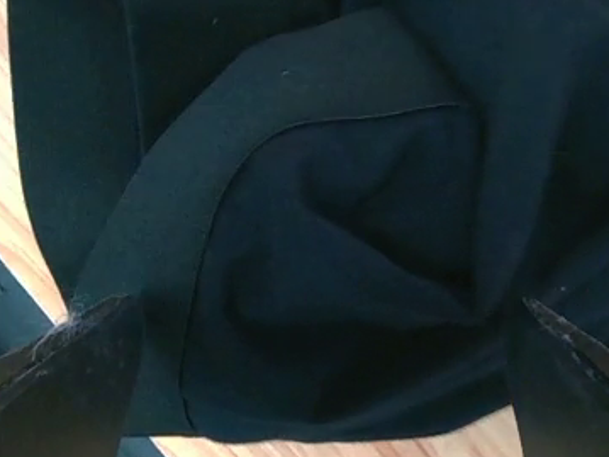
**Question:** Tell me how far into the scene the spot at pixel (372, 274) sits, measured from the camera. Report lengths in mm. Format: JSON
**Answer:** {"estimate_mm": 137}

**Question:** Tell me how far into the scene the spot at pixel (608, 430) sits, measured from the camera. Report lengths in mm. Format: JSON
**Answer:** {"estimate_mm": 87}

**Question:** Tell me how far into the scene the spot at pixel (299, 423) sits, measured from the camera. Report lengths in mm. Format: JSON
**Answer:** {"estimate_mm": 148}

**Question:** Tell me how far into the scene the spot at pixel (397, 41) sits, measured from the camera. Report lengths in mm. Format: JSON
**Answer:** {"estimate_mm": 161}

